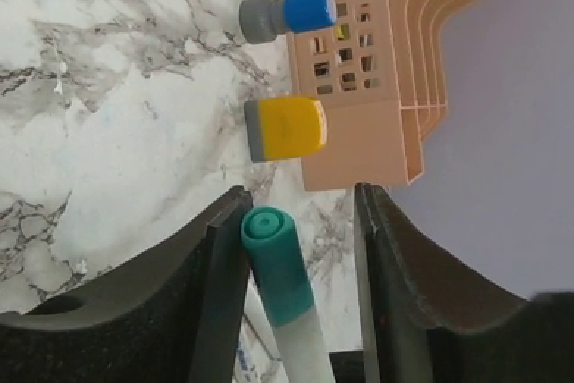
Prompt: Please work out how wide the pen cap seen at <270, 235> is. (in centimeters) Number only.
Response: 1

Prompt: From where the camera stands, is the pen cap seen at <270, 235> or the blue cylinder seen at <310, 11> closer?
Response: pen cap

